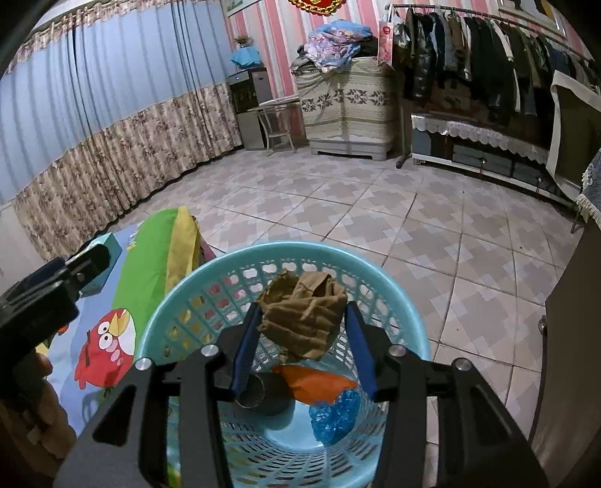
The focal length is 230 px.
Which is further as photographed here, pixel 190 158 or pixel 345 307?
pixel 190 158

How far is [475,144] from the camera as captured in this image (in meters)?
1.191

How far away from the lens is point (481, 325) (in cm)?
56.9

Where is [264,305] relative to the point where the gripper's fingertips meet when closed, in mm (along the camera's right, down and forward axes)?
(-19, -7, -18)

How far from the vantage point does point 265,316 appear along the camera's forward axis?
10.6cm

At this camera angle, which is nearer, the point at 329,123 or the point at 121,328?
the point at 121,328

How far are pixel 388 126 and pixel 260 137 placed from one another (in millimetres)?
1536

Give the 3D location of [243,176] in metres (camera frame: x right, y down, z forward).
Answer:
(-0.507, -0.608, 1.930)

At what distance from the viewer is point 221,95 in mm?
2306

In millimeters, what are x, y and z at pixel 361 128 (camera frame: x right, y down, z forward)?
(478, -932, 1616)

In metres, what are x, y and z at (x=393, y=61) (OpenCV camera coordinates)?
(0.626, -1.257, 1.102)

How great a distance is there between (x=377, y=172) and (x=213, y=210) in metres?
1.195

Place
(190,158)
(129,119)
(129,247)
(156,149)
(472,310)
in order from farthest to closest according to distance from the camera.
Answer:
(190,158)
(156,149)
(129,119)
(472,310)
(129,247)

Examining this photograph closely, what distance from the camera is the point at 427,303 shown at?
69.8cm

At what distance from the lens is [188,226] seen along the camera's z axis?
1.425 ft

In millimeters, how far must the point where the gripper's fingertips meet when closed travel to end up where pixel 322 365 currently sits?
279

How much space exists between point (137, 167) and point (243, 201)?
148.3 centimetres

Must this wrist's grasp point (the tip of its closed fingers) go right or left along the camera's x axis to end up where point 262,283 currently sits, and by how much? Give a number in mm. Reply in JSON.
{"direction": "left", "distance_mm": 47}

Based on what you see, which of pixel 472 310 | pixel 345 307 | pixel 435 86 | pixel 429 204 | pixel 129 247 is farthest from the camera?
pixel 435 86

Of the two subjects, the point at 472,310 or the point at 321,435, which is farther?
the point at 472,310

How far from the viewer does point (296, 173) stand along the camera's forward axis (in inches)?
69.04

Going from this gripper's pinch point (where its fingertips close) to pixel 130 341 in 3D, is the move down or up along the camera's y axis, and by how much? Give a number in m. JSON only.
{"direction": "down", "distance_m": 0.071}

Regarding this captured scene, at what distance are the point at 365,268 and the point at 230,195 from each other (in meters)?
1.619

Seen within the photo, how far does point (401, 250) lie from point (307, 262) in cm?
78.7

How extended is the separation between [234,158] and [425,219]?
2230 mm

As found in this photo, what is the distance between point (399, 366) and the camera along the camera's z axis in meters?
0.065

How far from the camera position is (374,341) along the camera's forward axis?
0.268 feet
